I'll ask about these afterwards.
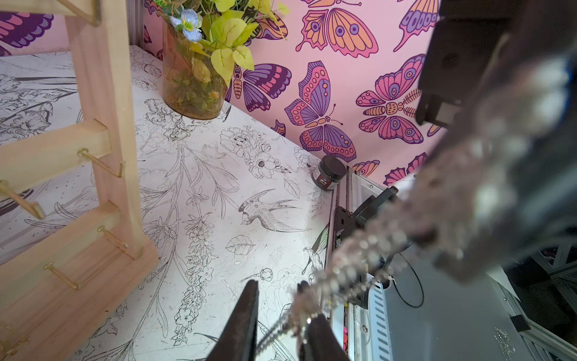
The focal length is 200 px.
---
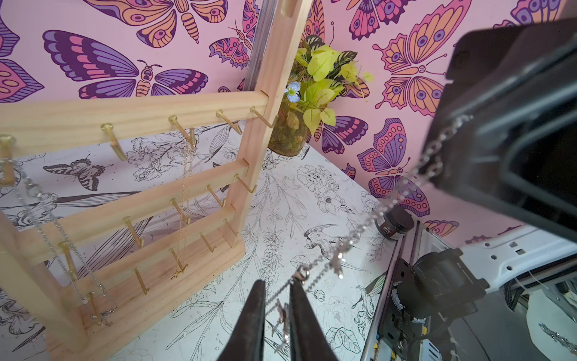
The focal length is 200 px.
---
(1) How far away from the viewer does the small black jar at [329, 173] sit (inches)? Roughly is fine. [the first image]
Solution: 19 inches
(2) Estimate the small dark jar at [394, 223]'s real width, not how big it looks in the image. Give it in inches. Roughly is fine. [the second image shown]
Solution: 4 inches
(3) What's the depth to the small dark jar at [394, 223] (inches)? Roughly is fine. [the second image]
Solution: 20 inches
